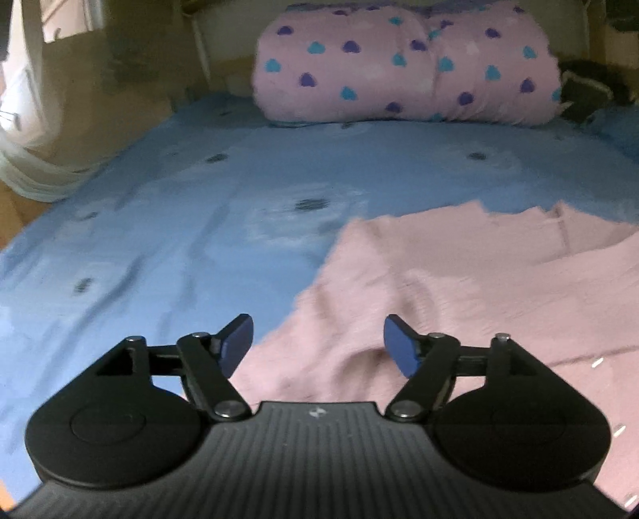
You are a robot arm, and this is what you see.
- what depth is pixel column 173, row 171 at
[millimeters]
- 691 millimeters
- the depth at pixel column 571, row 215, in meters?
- 0.299 meters
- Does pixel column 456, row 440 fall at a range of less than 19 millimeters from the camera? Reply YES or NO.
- NO
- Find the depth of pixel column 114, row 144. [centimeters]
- 84.8 centimeters
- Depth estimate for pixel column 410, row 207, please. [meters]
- 0.397 meters
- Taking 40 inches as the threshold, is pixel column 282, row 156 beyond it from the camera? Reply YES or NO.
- NO
